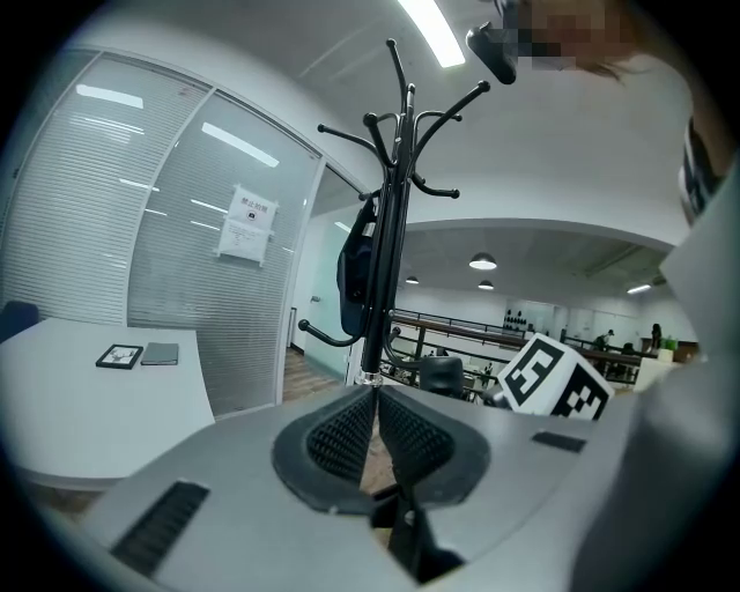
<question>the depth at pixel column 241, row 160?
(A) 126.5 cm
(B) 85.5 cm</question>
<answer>B</answer>
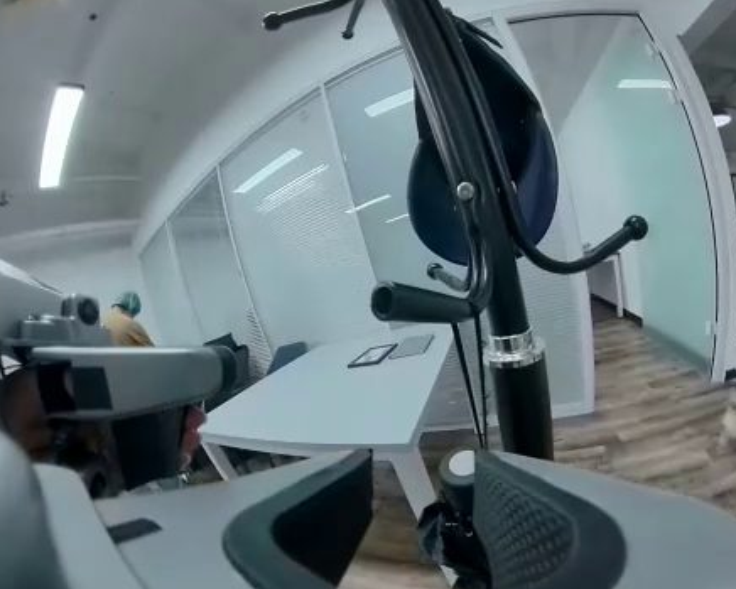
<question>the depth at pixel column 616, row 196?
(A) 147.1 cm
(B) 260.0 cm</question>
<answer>A</answer>
